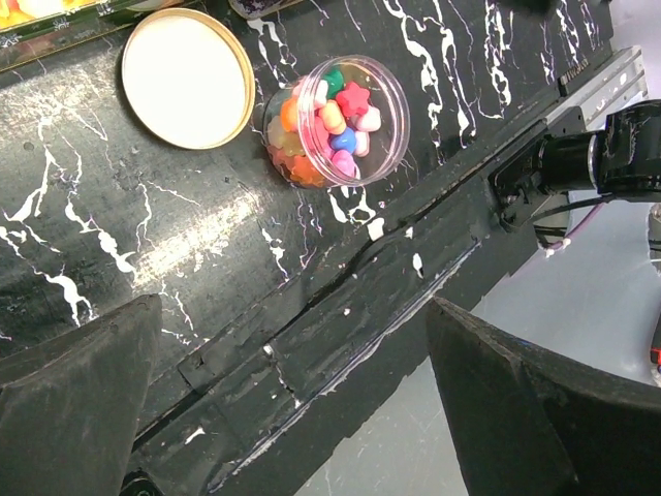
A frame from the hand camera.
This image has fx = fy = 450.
Is point (102, 371) nearer to the camera than point (531, 60), or the other way round? Answer: Point (102, 371)
Depth reading at point (57, 302) (metres)? Answer: 0.242 m
Check whether the distance from the camera to point (398, 371) exceeds 0.2 m. Answer: Yes
